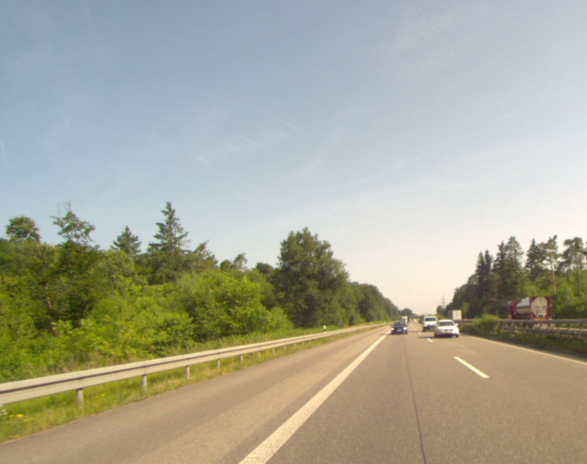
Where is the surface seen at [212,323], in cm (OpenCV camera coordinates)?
(-641, 775, 3639)

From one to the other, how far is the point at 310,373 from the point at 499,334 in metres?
18.7

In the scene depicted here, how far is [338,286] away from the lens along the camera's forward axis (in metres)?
72.2

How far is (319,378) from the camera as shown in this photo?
467 inches

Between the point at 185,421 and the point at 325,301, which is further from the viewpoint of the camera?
the point at 325,301

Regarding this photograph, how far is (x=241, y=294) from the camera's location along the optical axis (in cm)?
3021

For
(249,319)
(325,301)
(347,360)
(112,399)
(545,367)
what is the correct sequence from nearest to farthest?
(112,399)
(545,367)
(347,360)
(249,319)
(325,301)

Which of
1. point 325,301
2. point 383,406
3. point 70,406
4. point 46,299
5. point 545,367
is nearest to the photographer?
point 383,406

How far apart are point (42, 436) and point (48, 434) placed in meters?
0.21

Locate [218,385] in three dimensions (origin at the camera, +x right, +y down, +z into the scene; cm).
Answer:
(-204, 425, 1172)

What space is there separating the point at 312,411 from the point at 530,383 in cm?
540

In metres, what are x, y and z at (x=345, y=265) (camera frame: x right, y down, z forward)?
(8.99, 5.46, 69.88)

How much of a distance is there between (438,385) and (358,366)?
568cm

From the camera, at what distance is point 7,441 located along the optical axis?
21.7 feet

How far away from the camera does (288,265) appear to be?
238 feet

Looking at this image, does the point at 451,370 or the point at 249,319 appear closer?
the point at 451,370

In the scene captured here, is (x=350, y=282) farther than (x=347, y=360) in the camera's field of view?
Yes

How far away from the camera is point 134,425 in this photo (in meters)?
7.46

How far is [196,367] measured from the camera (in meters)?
12.4

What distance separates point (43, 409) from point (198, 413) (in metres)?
2.84

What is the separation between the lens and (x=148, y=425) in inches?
293

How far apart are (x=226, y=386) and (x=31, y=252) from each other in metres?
49.6

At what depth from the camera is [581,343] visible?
14205 millimetres
